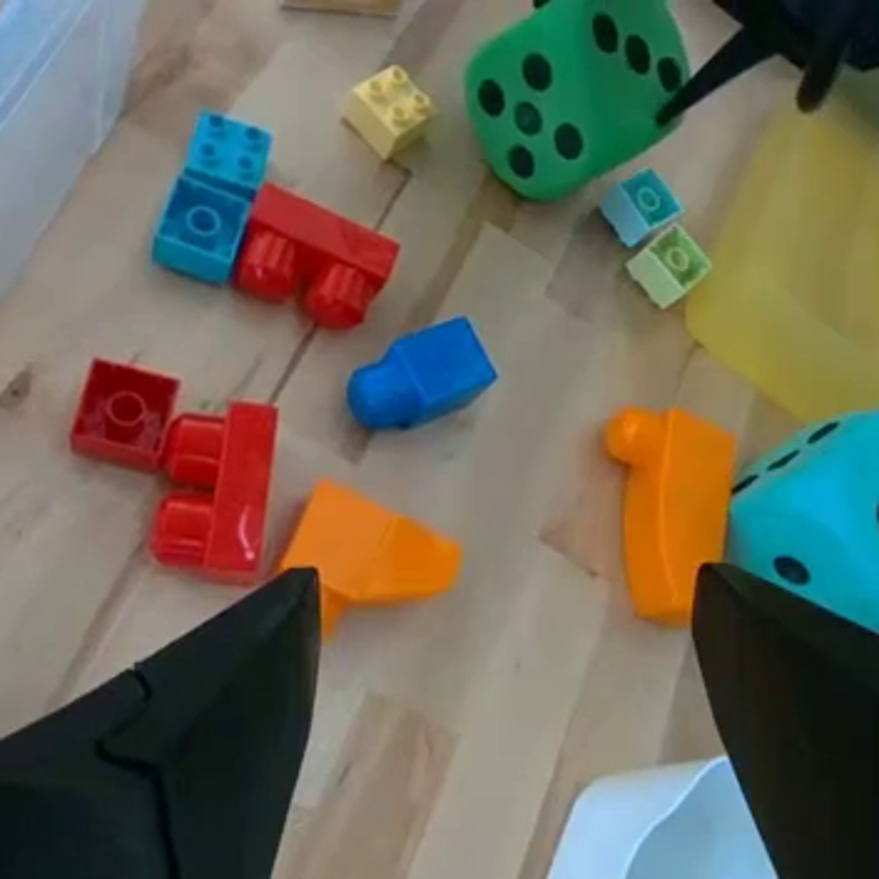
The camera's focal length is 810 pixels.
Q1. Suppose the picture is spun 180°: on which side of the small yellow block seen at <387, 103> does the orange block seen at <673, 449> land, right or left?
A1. Left.

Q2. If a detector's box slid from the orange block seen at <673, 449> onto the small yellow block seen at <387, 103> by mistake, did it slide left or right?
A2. Left.

